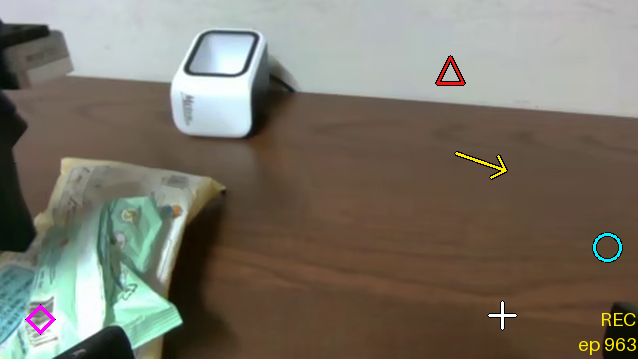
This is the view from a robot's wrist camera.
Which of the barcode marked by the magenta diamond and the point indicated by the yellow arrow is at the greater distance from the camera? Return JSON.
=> {"result": "point indicated by the yellow arrow"}
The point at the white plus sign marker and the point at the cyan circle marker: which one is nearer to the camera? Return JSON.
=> {"result": "point at the white plus sign marker"}
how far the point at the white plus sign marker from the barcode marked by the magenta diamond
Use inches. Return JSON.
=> {"result_in": 10.5}
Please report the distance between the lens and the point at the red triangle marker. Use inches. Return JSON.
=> {"result_in": 21.4}
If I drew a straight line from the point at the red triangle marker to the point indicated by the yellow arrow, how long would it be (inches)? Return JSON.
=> {"result_in": 6.6}
